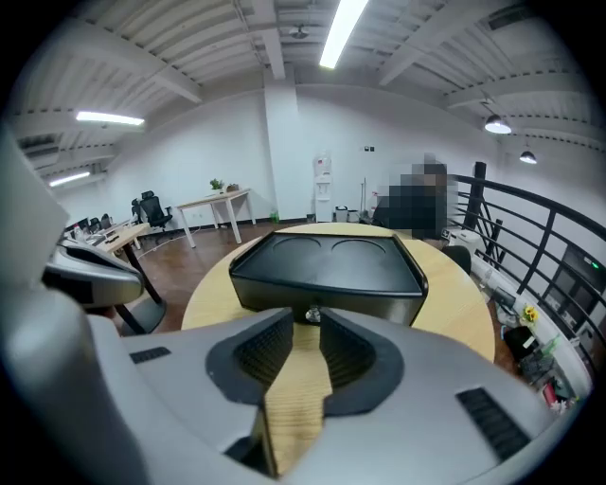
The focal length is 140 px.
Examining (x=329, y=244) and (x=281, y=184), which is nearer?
(x=329, y=244)

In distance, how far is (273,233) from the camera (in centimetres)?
28.1

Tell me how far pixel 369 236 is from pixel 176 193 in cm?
400.0

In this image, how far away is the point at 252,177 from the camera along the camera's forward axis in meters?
2.571

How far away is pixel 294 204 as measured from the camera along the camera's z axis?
2662 millimetres

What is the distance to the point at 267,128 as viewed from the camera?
86.14 inches

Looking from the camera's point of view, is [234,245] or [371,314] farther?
[234,245]

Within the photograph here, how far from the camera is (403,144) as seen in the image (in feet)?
7.324

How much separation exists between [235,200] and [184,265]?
1.627 metres

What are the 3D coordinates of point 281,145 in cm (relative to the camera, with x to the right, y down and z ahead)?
(-38.5, -162.2, 218.5)

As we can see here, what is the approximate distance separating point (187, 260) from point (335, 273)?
7.586 feet

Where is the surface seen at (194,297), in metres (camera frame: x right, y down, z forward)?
(-0.207, 0.110, 0.220)

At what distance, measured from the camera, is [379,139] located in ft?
7.354

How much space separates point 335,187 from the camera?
2.667 metres

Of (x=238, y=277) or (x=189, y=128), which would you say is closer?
(x=238, y=277)

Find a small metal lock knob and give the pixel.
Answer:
[310, 314]

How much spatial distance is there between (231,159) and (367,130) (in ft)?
8.757

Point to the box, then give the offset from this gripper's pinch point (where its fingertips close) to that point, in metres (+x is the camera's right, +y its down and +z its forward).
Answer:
[327,271], offset (0.036, -0.013, 0.069)

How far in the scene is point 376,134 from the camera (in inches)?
86.51
